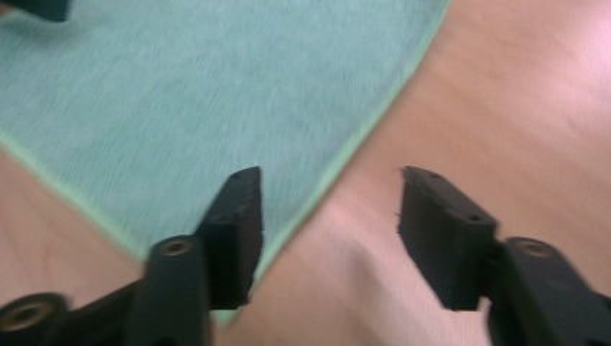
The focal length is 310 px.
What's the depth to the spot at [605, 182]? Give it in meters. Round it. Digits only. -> 0.16
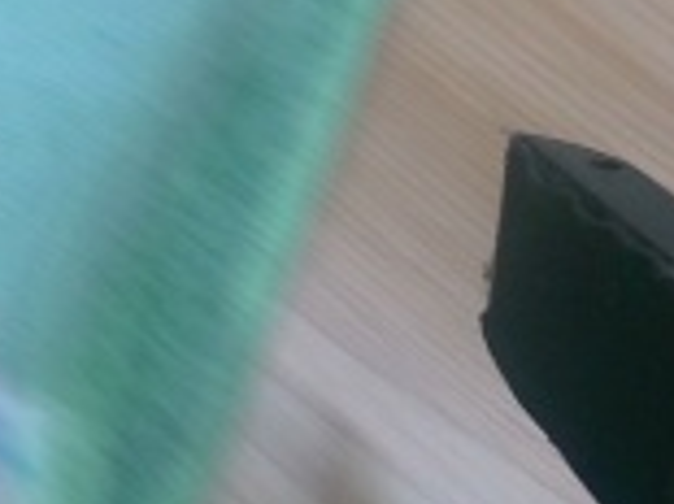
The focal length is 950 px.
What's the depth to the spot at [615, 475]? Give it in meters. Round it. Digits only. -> 0.09
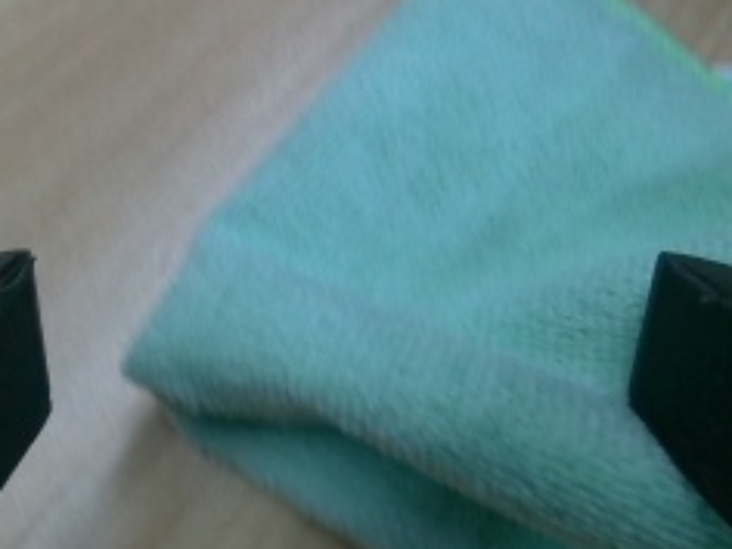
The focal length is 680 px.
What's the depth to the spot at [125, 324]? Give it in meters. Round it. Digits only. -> 0.14
